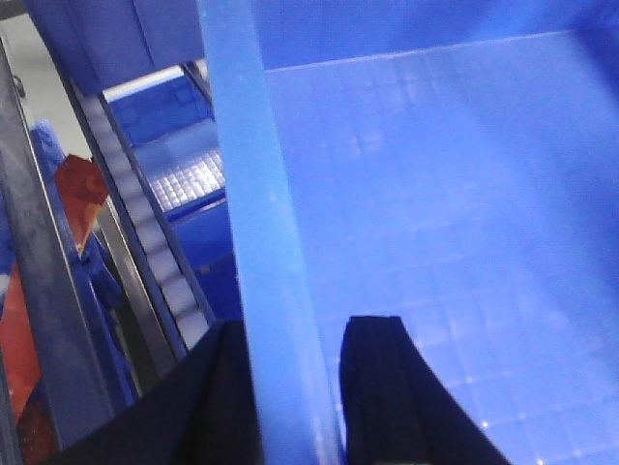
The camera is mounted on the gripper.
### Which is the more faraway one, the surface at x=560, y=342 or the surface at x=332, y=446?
surface at x=560, y=342

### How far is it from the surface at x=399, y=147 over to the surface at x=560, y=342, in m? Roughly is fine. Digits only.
0.15

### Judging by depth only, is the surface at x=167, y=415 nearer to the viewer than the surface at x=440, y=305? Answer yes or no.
yes

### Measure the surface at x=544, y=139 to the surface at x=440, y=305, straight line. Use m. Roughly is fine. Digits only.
0.14

